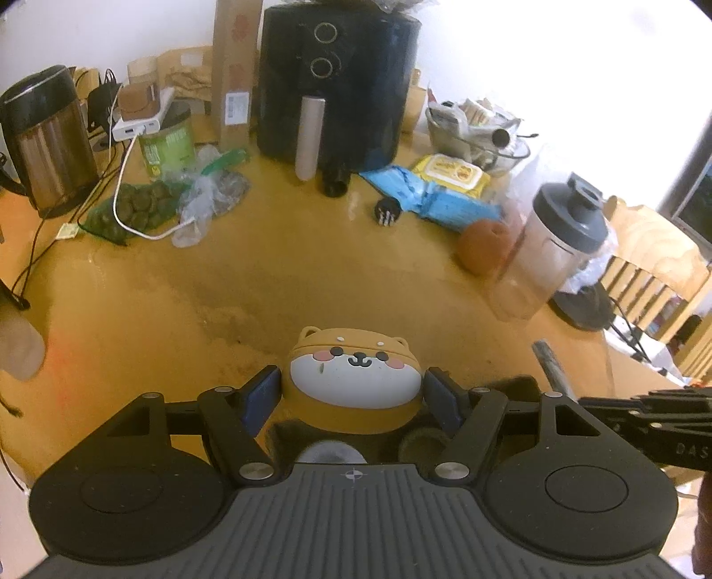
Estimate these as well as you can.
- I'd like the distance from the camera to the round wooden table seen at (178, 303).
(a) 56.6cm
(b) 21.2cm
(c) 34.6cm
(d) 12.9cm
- c
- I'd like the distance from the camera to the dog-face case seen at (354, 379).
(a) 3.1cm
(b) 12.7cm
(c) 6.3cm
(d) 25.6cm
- b
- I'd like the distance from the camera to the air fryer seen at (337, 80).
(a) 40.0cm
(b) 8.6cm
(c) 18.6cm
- a
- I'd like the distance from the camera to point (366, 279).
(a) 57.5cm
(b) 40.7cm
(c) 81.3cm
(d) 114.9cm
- b
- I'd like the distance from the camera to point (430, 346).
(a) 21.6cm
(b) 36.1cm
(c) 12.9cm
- b
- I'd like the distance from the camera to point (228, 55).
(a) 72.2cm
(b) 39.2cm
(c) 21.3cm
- b
